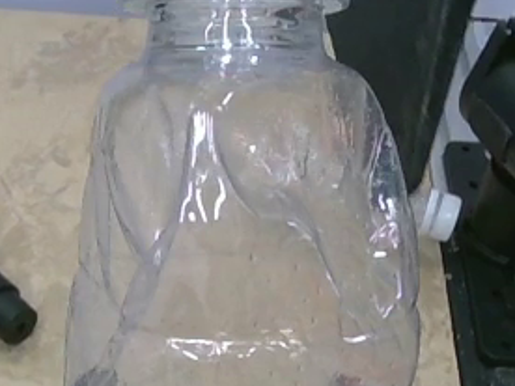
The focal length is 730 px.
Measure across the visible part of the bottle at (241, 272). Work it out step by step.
True size ≈ 4.5 cm
Edge pixels: (77, 272), (417, 272)
Size in pixels = 417 − 77 = 340 px
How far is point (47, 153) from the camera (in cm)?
53.3
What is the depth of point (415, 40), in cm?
14.2
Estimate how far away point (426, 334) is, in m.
0.44
